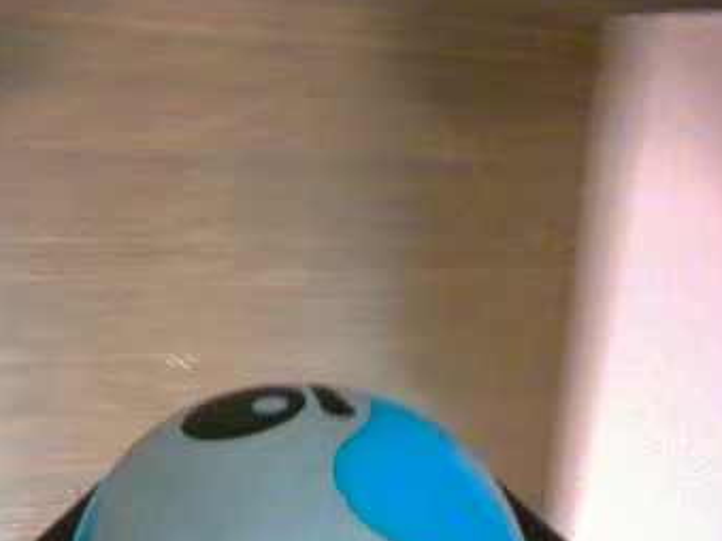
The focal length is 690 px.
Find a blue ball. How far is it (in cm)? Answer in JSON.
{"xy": [299, 522], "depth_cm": 6.6}
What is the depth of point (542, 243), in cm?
16.5
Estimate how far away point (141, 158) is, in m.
0.14
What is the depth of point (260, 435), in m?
0.08
